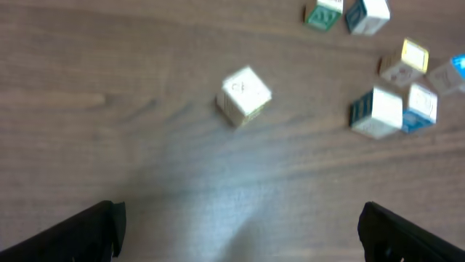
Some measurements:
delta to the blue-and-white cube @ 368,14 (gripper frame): 14.8 cm right, 7.5 cm up and 21.5 cm forward
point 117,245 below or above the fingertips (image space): below
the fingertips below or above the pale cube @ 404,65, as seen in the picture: below
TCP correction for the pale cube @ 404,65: 17.8 cm right and 2.7 cm up
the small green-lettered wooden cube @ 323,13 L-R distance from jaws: 9.7 cm right
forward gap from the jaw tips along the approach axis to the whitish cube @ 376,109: 12.6 cm
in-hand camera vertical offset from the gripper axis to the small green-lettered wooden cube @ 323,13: 7.5 cm up
